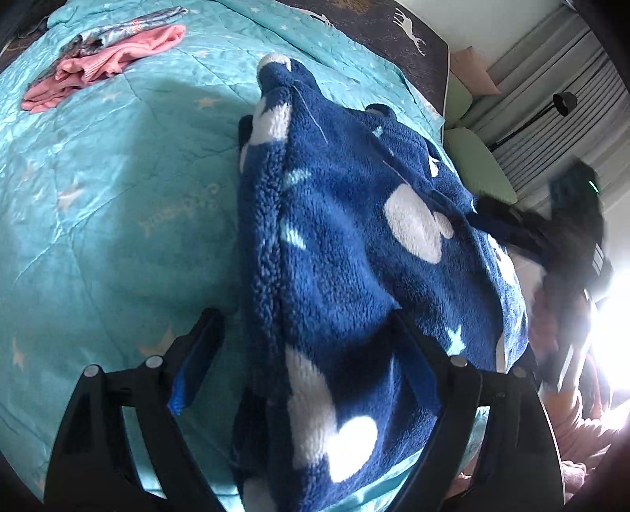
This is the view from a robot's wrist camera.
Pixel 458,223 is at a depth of 17.3 centimeters.
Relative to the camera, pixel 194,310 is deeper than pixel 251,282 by 2.1 centimeters.
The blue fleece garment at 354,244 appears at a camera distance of 10.7 centimeters.
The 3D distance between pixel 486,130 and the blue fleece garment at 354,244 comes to 169.9 centimeters.
